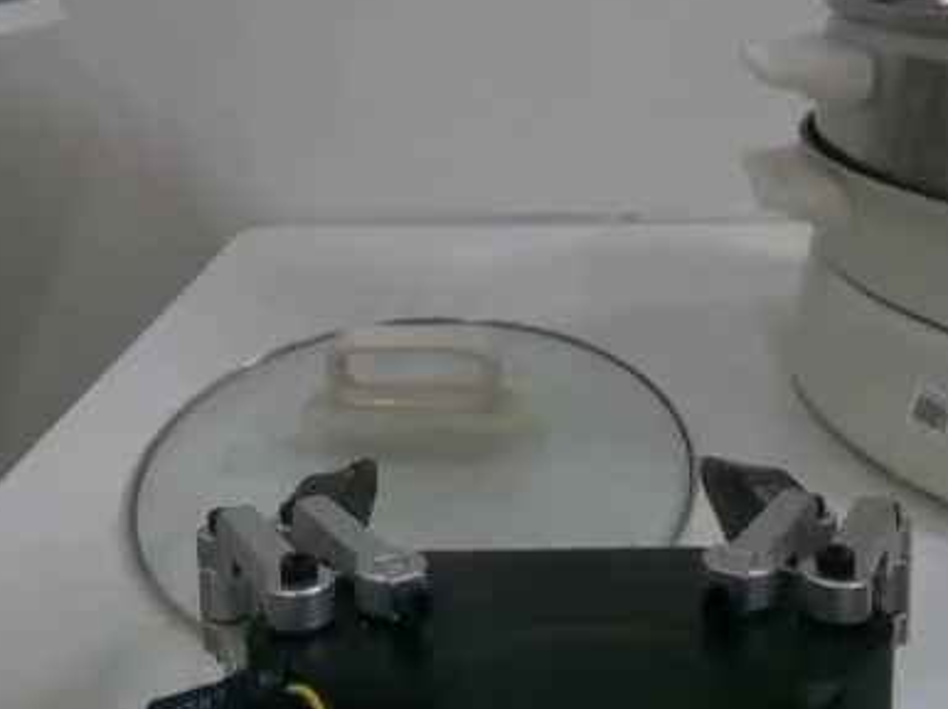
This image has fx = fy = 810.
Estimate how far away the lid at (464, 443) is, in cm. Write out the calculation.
Physical size: about 28.7 cm
Opposite edges: (130, 499), (674, 409)
Apparent size = sqrt((674 - 130)^2 + (499 - 409)^2) = 551 px
Distance = focal length * physical size / apparent size = 810 * 28.7 / 551 = 42.2 cm
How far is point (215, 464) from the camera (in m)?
0.42
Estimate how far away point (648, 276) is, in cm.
62.6
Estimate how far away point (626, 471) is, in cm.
40.5
